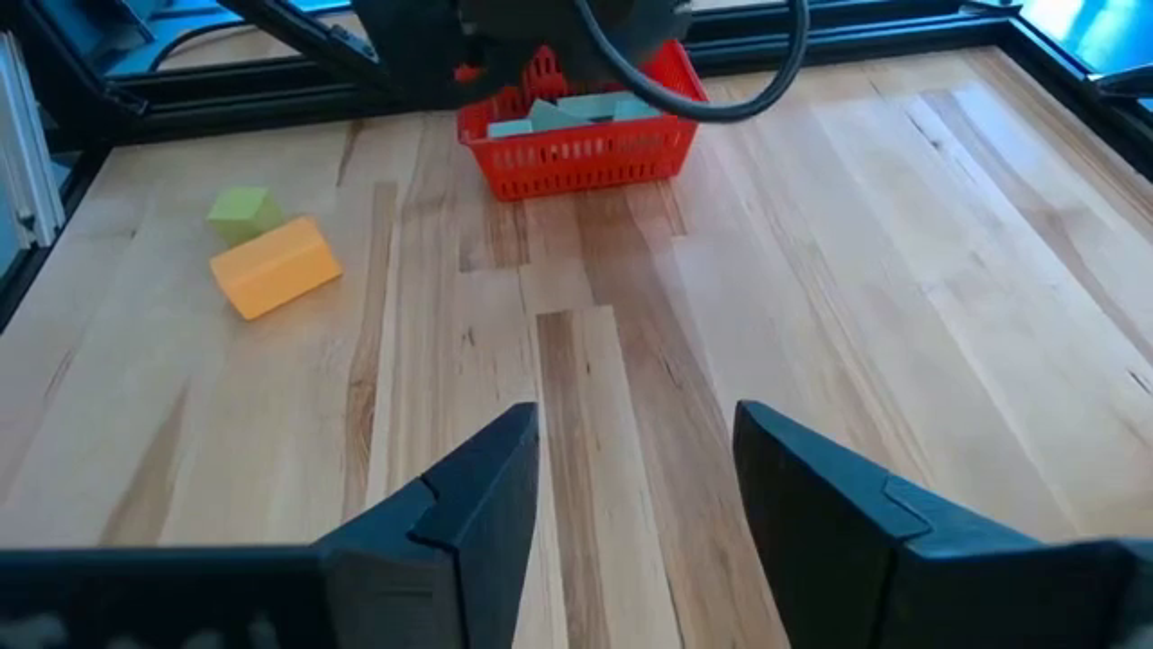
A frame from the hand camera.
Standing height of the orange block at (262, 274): 32 mm
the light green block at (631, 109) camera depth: 407 mm
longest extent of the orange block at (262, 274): 59 mm
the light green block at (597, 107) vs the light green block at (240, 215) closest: the light green block at (240, 215)
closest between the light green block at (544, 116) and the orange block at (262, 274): the orange block
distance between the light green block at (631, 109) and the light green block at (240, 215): 262 mm
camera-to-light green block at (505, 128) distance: 393 mm
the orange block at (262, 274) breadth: 38 mm
